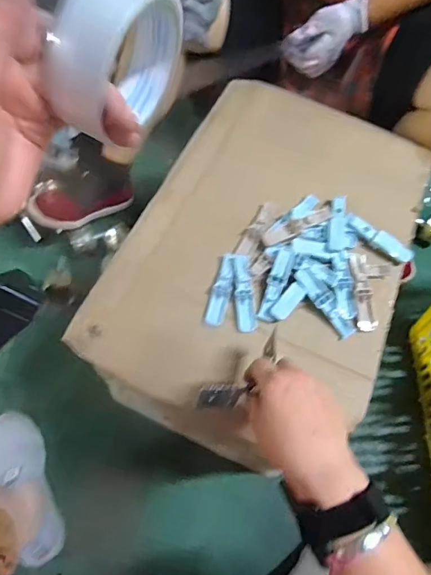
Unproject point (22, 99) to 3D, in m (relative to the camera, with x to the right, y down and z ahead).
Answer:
(-0.101, -0.098, 0.226)

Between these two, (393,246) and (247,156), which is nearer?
(393,246)

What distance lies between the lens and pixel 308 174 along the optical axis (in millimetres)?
661

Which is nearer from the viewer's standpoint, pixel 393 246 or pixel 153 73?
pixel 153 73

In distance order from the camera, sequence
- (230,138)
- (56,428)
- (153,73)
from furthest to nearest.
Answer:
1. (56,428)
2. (230,138)
3. (153,73)

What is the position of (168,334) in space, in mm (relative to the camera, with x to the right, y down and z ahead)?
(-57, 57, 517)

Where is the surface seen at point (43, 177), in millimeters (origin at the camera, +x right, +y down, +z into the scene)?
(-367, -236, 916)

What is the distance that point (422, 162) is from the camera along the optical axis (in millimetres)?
628

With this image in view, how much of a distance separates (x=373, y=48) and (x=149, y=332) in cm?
64.1

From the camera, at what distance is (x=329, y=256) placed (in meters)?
0.555

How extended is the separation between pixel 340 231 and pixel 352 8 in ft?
1.330

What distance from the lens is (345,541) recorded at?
11.00 inches

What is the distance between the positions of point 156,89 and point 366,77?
0.640 metres

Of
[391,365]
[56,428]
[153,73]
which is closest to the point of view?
[153,73]

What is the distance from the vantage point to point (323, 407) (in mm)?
347

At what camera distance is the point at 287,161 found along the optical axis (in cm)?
66.5

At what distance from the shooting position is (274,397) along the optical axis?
1.123 ft

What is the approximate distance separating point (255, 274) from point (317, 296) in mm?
83

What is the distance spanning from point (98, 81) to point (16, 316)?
0.457ft

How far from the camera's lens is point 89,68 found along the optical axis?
217 millimetres

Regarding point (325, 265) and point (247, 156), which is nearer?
point (325, 265)

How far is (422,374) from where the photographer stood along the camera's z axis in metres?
0.794

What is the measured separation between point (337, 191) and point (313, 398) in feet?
1.307
